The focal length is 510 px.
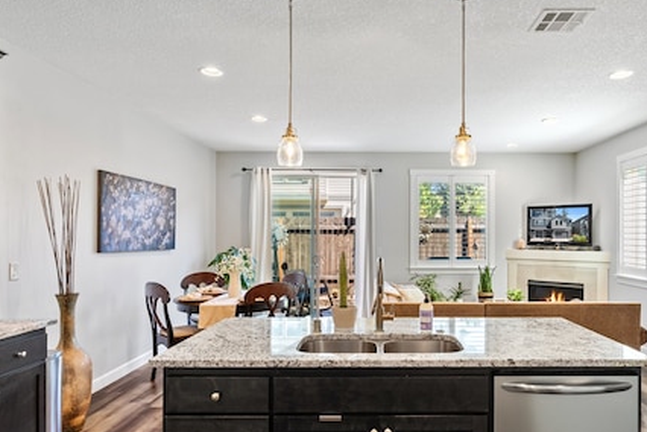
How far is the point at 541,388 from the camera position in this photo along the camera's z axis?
184 cm

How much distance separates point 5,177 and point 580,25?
148 inches

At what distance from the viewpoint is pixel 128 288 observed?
512 cm

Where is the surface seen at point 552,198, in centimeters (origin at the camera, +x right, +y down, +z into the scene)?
(339, -26, 721)

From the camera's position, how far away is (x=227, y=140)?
6761 millimetres

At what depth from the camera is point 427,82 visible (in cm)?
416

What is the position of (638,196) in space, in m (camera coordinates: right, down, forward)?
(3.57, -0.22, 5.40)

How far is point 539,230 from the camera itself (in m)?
6.78

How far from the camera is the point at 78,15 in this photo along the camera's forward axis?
320 centimetres

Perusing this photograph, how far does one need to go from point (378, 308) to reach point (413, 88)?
243 centimetres

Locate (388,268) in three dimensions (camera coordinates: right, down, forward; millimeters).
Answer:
(946, 760, 7265)

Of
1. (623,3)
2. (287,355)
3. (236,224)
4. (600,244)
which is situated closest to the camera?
(287,355)

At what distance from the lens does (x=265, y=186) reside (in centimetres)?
740

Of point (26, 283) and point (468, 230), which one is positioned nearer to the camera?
point (26, 283)

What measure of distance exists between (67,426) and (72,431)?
5 centimetres

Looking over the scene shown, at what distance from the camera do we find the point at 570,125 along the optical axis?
544cm

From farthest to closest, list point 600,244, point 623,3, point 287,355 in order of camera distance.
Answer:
point 600,244 > point 623,3 > point 287,355

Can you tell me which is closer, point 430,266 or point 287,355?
point 287,355

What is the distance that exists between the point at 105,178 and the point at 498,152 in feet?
16.9

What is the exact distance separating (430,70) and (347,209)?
372cm

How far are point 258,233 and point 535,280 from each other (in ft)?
12.6

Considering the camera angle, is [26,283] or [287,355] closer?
[287,355]

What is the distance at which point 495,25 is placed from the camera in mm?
3002
